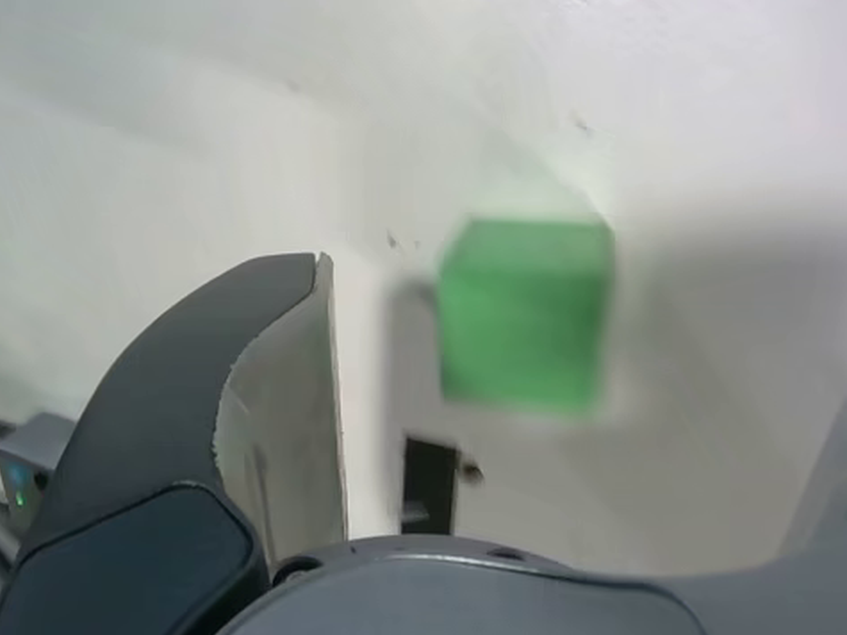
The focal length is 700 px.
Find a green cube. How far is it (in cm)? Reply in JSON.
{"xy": [528, 318], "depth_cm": 17.1}
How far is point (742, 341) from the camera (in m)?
0.194
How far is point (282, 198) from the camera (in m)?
0.230
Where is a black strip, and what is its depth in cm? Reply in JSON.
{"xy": [430, 484], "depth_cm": 25.5}
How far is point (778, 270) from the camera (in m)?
0.183
